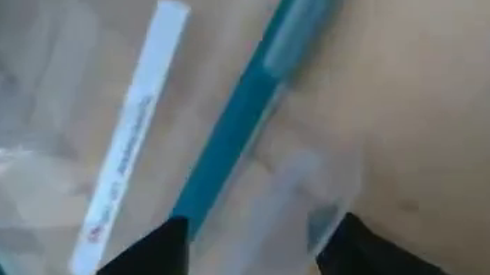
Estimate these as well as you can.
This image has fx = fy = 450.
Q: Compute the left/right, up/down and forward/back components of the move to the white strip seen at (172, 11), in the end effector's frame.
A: left 2.2 cm / up 5.0 cm / forward 2.9 cm
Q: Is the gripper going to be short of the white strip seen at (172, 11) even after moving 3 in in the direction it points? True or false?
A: false
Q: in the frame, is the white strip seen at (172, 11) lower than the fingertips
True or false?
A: false
